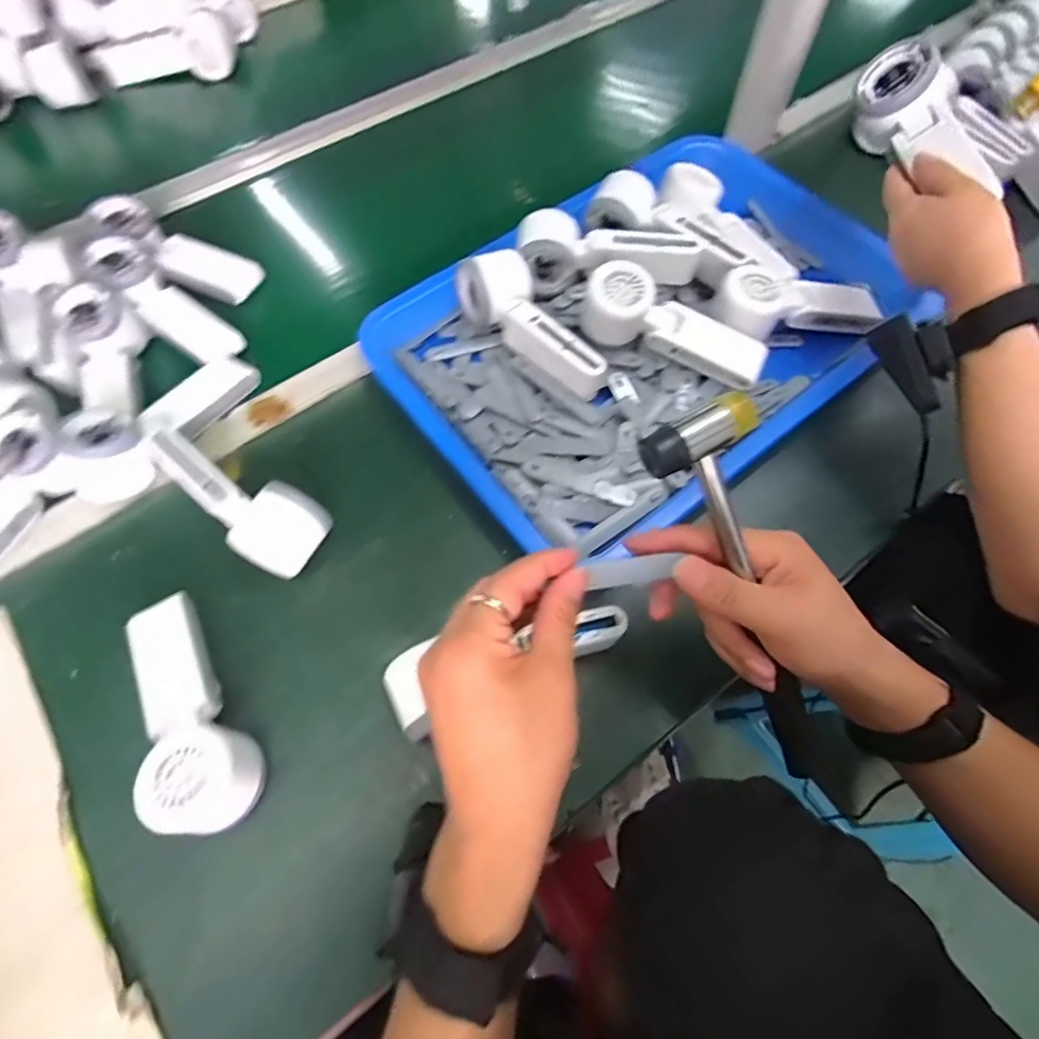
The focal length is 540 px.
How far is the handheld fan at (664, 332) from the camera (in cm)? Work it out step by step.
Edges: (585, 293), (768, 351)
Real size ≈ 16.8 cm
Apparent size = √((768 − 585)² + (351 − 293)²) = 192 px
Depth = focal length × real size / apparent size = 540 × 16.8 / 192 = 47.2 cm
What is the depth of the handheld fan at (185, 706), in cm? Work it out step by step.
Edges: (183, 591), (194, 835)
Real size ≈ 17.0 cm
Apparent size = √((194 − 183)² + (835 − 591)²) = 244 px
Depth = focal length × real size / apparent size = 540 × 17.0 / 244 = 37.6 cm
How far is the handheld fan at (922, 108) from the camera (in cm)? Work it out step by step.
Edges: (928, 41), (996, 196)
Real size ≈ 13.1 cm
Apparent size = √((996 − 928)² + (196 − 41)²) = 169 px
Depth = focal length × real size / apparent size = 540 × 13.1 / 169 = 41.9 cm
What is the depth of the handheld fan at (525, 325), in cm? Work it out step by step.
Edges: (472, 257), (587, 400)
Real size ≈ 16.2 cm
Apparent size = √((587 − 472)² + (400 − 257)²) = 184 px
Depth = focal length × real size / apparent size = 540 × 16.2 / 184 = 47.5 cm
